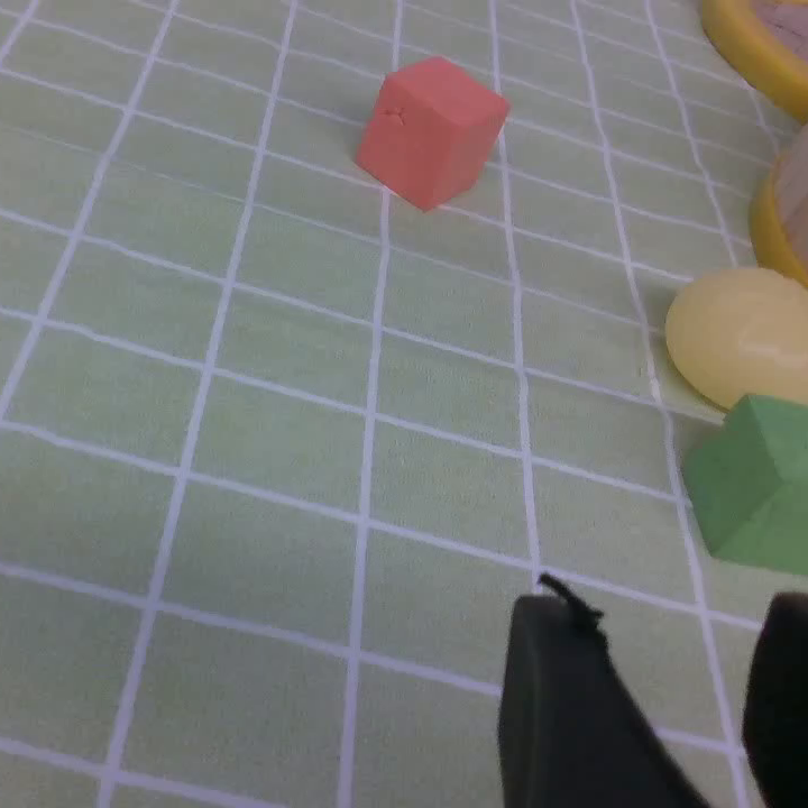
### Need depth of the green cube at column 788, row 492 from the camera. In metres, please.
0.266 m

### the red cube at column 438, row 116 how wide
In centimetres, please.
4.6 cm

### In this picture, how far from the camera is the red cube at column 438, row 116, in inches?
13.6 in

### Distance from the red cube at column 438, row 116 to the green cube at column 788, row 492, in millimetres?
165 mm

